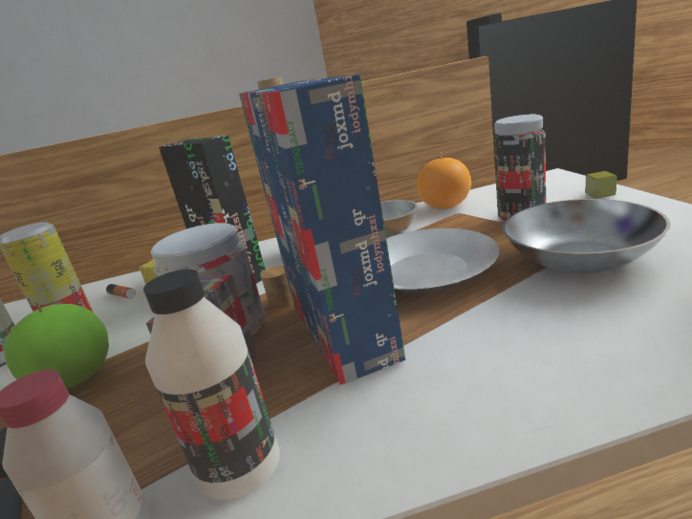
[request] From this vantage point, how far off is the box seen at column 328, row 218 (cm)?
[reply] approx. 32.6 centimeters
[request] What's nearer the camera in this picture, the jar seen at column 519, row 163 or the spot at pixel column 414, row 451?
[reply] the spot at pixel column 414, row 451
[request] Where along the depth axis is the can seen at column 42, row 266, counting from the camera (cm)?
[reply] approx. 49.4 centimeters
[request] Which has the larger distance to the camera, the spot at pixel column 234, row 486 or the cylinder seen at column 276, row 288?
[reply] the cylinder seen at column 276, row 288
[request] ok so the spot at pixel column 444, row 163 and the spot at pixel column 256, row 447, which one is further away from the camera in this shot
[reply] the spot at pixel column 444, row 163
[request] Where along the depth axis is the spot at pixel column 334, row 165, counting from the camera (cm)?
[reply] approx. 31.5 centimeters
